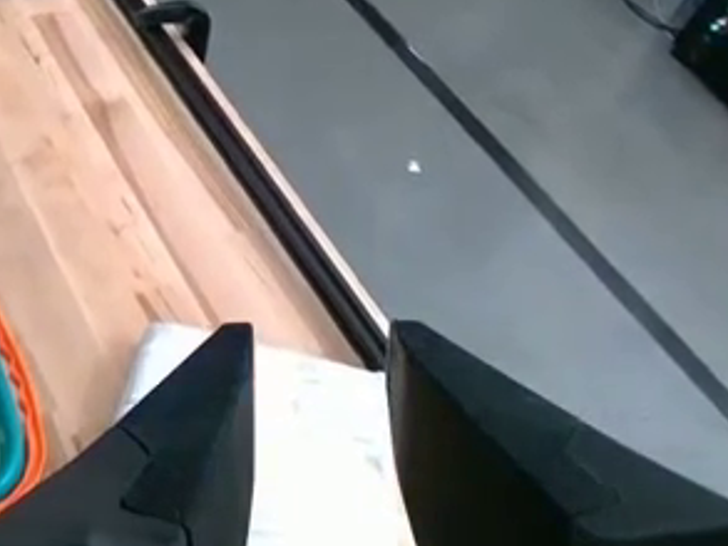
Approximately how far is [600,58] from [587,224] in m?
0.912

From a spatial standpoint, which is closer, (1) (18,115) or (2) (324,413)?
(2) (324,413)

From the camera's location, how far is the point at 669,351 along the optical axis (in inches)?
86.58

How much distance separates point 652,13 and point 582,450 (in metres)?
3.627

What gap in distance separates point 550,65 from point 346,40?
76.0 cm

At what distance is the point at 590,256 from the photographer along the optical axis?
2324mm

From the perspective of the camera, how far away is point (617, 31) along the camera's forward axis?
320.3 cm

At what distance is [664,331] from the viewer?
2.240 metres

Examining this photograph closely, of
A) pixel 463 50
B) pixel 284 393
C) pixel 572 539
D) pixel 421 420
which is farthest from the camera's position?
pixel 463 50

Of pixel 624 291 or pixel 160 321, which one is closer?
pixel 160 321

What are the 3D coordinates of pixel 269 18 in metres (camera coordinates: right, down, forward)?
(-0.307, -0.821, 2.545)

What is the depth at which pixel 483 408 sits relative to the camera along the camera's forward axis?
8.2 cm

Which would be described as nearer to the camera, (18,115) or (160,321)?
(160,321)

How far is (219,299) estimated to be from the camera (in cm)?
65.5

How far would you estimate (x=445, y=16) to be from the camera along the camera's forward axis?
2885 millimetres

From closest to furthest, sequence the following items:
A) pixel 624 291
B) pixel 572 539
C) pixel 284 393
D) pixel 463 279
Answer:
pixel 572 539, pixel 284 393, pixel 463 279, pixel 624 291

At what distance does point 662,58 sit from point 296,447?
298.6 centimetres

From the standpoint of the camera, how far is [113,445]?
0.070m

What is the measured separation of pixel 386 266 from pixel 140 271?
1428 millimetres

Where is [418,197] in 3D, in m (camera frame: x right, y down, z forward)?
(0.141, -0.210, 2.249)

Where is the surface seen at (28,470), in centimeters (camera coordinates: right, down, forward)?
(-18.4, 10.8, 43.0)

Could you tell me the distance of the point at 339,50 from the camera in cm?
255.8

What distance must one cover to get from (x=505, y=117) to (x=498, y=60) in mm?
298
